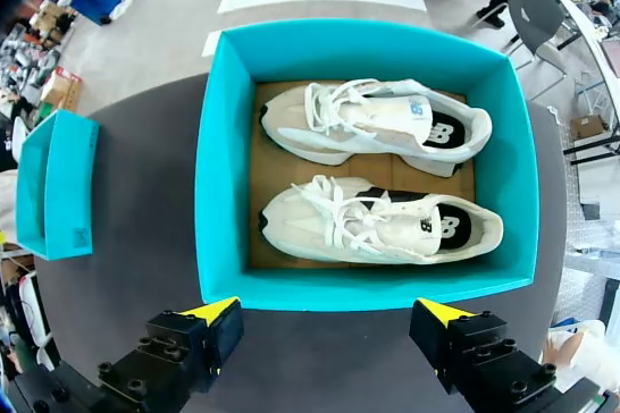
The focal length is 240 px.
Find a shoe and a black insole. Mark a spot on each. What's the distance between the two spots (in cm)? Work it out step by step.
Shoe: at (326, 219), depth ≈ 24.9 cm
Black insole: at (446, 134), depth ≈ 28.6 cm
Gap across the image ≈ 20.0 cm
Depth gap = 28.6 − 24.9 = 3.7 cm
Straight-line distance = √(gap across the image² + depth gap²) = √(20.0² + 3.7²) = 20.3 cm
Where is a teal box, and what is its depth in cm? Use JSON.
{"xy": [298, 49], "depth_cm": 24.4}
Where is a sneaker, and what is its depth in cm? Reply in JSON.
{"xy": [331, 123], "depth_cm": 23.5}
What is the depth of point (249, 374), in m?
0.341
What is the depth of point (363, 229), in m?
0.243
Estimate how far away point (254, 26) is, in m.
0.194
